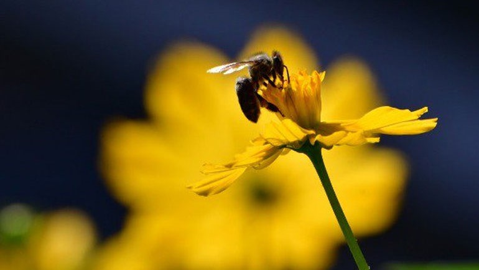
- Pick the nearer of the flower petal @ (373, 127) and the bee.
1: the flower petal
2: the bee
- 1
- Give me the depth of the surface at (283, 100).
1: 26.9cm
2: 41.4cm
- 1
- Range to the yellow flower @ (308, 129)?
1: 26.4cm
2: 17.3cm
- 1
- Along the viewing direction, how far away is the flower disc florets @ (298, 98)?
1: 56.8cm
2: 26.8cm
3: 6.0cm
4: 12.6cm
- 2
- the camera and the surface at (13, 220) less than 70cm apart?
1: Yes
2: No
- 1
